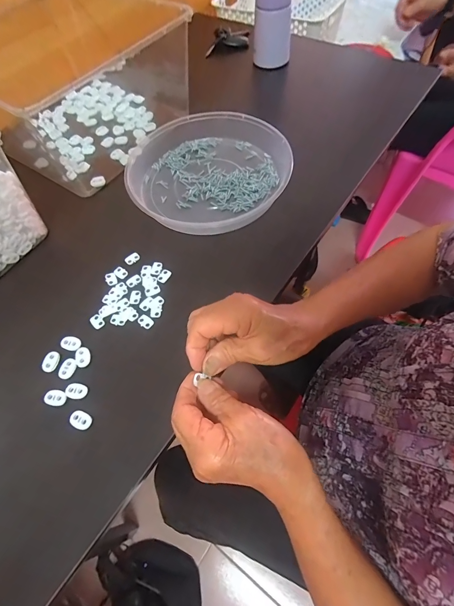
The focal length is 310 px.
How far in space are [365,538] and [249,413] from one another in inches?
7.19

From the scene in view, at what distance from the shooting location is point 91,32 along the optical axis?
2.087 ft

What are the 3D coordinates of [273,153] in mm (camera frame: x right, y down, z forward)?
(71, -230, 474)

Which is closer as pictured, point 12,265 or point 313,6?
point 12,265

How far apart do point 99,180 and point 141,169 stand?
0.07m

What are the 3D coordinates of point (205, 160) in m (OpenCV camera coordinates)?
(-0.035, -0.230, 0.497)

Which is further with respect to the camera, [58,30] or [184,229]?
[58,30]

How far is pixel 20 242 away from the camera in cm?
41.0

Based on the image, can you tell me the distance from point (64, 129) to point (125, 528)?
1.01 m

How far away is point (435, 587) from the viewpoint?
19.9cm

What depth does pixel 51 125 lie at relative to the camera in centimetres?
56.8

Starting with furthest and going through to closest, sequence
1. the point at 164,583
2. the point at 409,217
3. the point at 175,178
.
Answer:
the point at 409,217
the point at 164,583
the point at 175,178

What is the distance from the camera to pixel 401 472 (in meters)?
0.24

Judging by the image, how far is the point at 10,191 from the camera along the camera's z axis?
36.4 centimetres

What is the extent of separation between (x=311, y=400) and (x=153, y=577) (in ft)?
2.47

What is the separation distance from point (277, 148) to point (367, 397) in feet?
1.21

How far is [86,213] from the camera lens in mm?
458

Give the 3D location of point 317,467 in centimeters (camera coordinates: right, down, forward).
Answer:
(10.2, 18.6, 34.8)

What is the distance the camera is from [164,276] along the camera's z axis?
1.286 ft

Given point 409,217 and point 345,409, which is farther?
point 409,217

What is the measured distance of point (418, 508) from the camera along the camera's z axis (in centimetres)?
22.1

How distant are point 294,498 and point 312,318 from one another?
139 mm

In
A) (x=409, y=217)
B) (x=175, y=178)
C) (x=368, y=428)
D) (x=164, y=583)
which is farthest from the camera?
(x=409, y=217)
